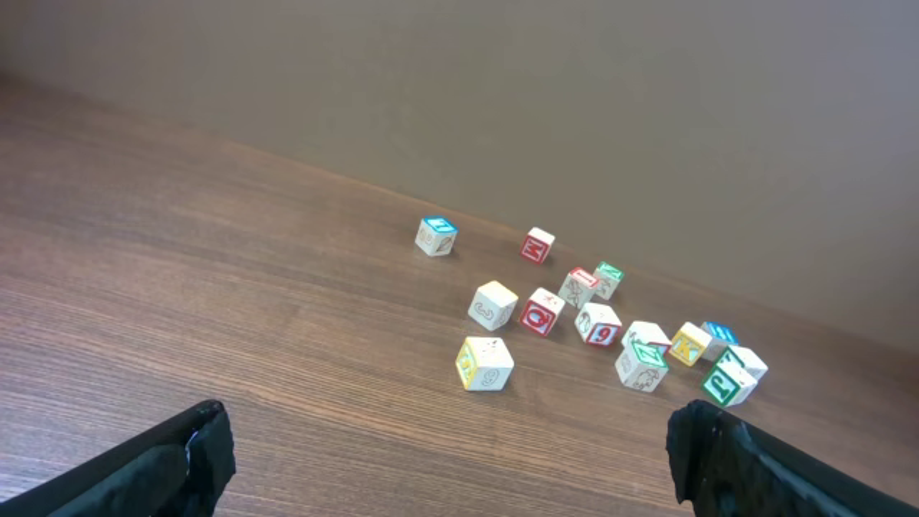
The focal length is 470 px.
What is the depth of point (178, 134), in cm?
55.6
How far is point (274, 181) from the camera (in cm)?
53.2
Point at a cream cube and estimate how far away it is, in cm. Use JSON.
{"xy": [598, 323], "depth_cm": 44.4}
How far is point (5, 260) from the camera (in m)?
0.31
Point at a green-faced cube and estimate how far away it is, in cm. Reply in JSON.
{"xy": [642, 366], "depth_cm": 40.6}
